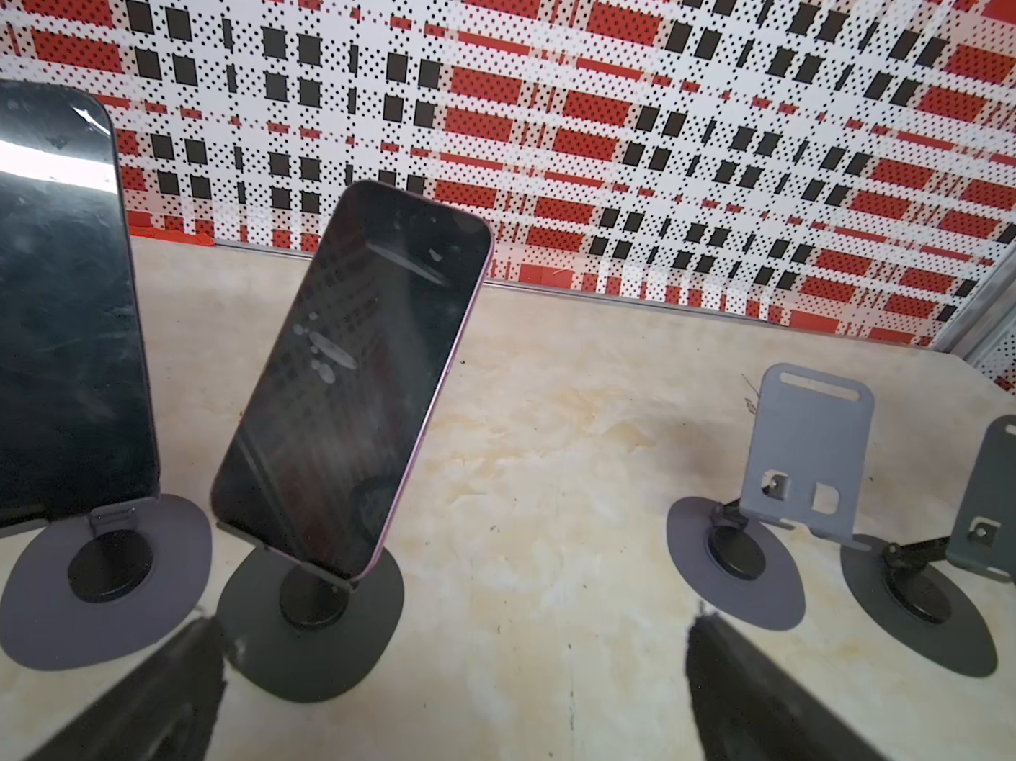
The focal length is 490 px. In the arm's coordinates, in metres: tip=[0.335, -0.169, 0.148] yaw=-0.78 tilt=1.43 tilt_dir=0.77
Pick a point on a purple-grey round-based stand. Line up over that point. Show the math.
Purple-grey round-based stand: at (39, 615)
Spot straight below the gripper: below the picture
Gap right in the picture ≈ -0.157 m
Gap up in the picture ≈ 0.070 m
Picture right, in the arm's axes = (cos(yaw), sin(yaw)) = (cos(-0.78), sin(-0.78)) = (0.711, -0.703)
Picture up, in the arm's axes = (-sin(yaw), cos(yaw)) = (0.703, 0.711)
Move = gap right × picture right + gap up × picture up = -0.157 × (0.711, -0.703) + 0.070 × (0.703, 0.711) = (-0.062, 0.160) m
New position = tip + move = (0.335, -0.169) + (-0.062, 0.160) = (0.273, -0.009) m
Distance to move = √((-0.062)² + 0.160²) = 0.172 m
Lined up already (within 0.02 m)? 0.172 ≥ 0.02, so no
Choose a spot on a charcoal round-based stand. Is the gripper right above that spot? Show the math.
Charcoal round-based stand: at (352, 653)
Spot straight below the gripper: below the picture
Gap right in the picture ≈ -0.021 m
Gap up in the picture ≈ 0.065 m
Picture right, in the arm's axes = (cos(yaw), sin(yaw)) = (cos(-0.78), sin(-0.78)) = (0.711, -0.703)
Picture up, in the arm's axes = (-sin(yaw), cos(yaw)) = (0.703, 0.711)
Move = gap right × picture right + gap up × picture up = -0.021 × (0.711, -0.703) + 0.065 × (0.703, 0.711) = (0.031, 0.061) m
New position = tip + move = (0.335, -0.169) + (0.031, 0.061) = (0.366, -0.108) m
Distance to move = √(0.031² + 0.061²) = 0.068 m
Lined up (within 0.02 m)? 0.068 ≥ 0.02, so no
